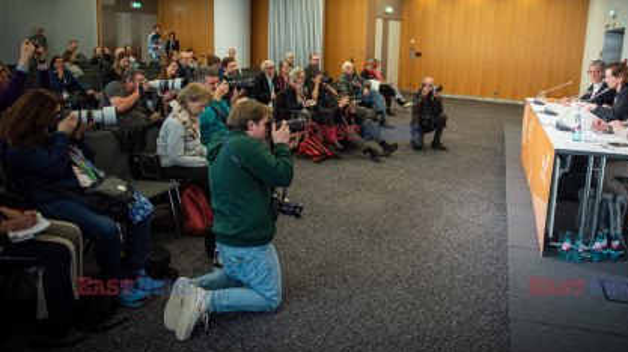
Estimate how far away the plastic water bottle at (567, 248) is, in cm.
337.7
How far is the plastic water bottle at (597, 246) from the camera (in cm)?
336.7
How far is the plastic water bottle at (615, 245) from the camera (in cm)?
337.3
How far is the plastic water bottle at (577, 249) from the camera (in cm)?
337.5
